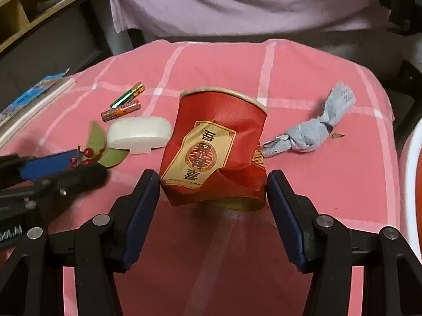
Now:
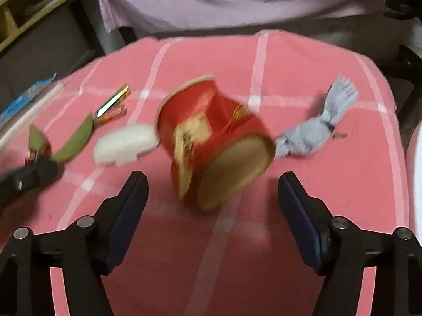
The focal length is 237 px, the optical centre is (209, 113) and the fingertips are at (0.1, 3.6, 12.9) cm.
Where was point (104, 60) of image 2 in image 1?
[118, 58]
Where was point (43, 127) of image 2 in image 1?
[55, 118]
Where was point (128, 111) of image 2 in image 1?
[142, 106]
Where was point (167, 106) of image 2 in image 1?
[180, 104]
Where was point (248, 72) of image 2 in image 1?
[256, 77]
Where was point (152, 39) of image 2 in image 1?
[164, 42]
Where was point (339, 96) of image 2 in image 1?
[337, 100]
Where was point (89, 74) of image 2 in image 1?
[103, 70]
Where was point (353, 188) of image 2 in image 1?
[348, 185]
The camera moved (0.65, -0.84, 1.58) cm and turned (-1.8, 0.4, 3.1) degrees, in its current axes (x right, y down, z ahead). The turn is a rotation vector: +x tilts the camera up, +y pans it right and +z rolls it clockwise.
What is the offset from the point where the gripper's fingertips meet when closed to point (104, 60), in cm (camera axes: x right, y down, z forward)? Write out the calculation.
In image 1: (118, 58)
Lens distortion: too large to triangulate
Estimated depth ≈ 28.8 cm
Right of the camera ≈ -14.0 cm
Down from the camera ≈ -7.1 cm
From the fingertips = (right, down, depth) − fingertips = (-14.0, -7.1, 28.8) − (0.1, 3.6, 12.9) = (-14.1, -10.7, 15.9) cm
Is that point where the fingertips would close? no
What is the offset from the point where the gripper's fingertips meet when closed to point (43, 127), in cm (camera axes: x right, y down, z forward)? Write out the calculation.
In image 1: (55, 118)
Lens distortion: too large to triangulate
Estimated depth ≈ 22.6 cm
Right of the camera ≈ -19.3 cm
Down from the camera ≈ 1.6 cm
From the fingertips = (right, down, depth) − fingertips = (-19.3, 1.6, 22.6) − (0.1, 3.6, 12.9) = (-19.4, -2.0, 9.7) cm
Is that point where the fingertips would close? no
